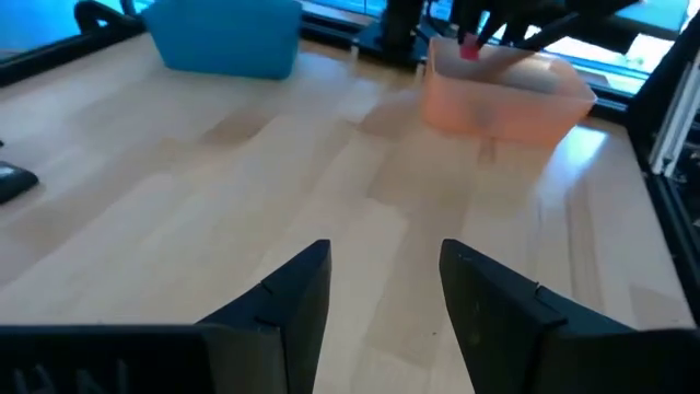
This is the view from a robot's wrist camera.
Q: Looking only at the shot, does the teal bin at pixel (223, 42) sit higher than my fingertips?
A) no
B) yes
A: B) yes
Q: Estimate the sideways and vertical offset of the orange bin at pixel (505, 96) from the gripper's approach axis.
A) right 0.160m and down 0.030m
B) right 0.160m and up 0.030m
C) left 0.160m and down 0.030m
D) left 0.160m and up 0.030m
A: B) right 0.160m and up 0.030m
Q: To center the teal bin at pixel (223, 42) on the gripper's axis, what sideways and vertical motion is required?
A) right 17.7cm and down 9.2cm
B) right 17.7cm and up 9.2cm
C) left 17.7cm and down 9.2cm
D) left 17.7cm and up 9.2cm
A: D) left 17.7cm and up 9.2cm
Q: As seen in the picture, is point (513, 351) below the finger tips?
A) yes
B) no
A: A) yes
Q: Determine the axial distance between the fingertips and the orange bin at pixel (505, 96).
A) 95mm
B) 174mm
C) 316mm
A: C) 316mm
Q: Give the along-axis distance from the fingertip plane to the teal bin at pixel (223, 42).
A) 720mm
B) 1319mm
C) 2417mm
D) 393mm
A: D) 393mm
